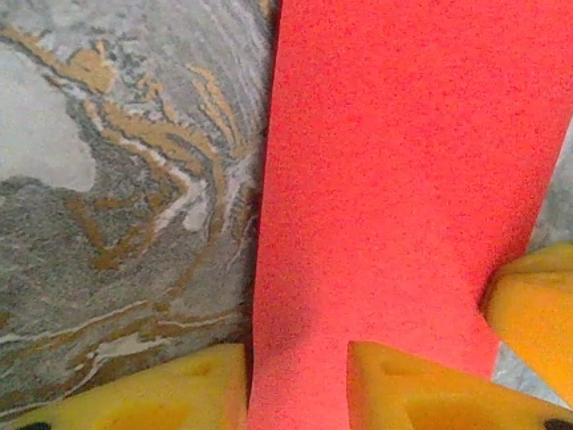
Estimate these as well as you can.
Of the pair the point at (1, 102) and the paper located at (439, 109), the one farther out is the paper located at (439, 109).
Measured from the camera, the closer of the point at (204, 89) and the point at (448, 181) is the point at (204, 89).
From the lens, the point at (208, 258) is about 8 centimetres away.
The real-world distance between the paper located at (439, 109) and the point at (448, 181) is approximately 2 centimetres.
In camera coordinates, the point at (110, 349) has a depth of 8 centimetres.
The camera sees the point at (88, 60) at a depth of 6 centimetres.
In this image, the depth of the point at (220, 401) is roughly 7 centimetres.
